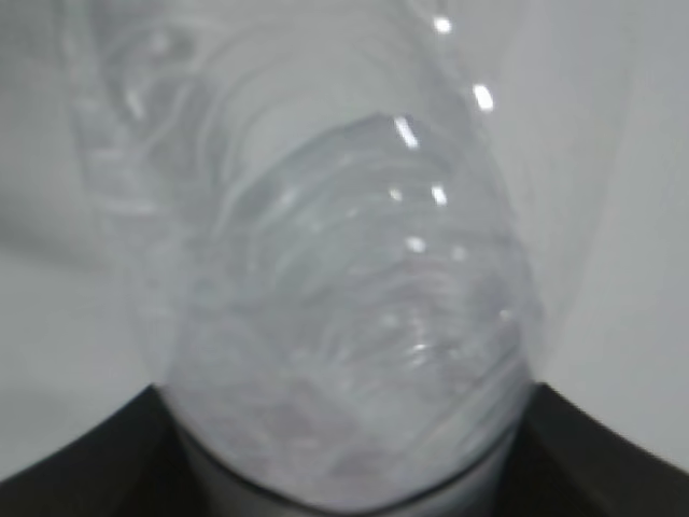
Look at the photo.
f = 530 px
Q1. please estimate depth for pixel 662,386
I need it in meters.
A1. 0.368m

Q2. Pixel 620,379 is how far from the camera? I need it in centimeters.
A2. 36.0cm

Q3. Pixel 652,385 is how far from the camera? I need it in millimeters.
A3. 366mm

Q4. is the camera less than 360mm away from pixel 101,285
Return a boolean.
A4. True

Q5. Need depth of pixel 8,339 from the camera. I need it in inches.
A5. 8.2in

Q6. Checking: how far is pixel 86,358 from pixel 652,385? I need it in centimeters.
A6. 35.3cm

